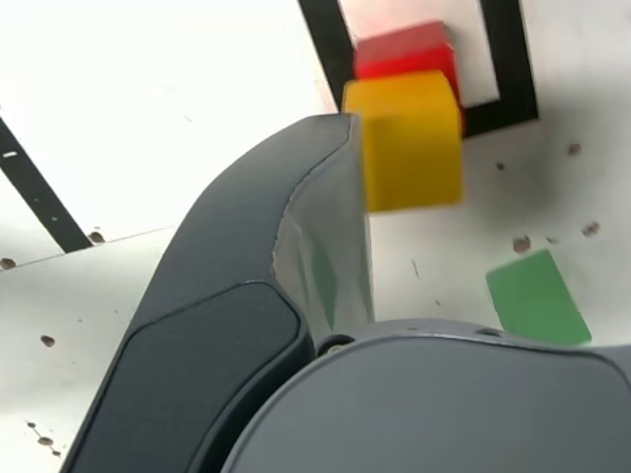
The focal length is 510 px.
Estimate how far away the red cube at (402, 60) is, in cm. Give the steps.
True span ≈ 4.2 cm
Opposite edges: (354, 60), (455, 60)
Span in pixels = 455 - 354 = 101 px
Depth = focal length · true span / span in pixels = 510 · 4.2 / 101 = 21.2 cm
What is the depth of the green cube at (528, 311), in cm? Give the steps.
True span ≈ 4.2 cm
Opposite edges: (503, 324), (568, 292)
Span in pixels = √((568 - 503)² + (324 - 292)²) = 72 px
Depth = focal length · true span / span in pixels = 510 · 4.2 / 72 = 29.8 cm
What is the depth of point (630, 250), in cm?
30.1
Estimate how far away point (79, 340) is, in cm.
34.6
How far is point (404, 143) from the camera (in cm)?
18.0
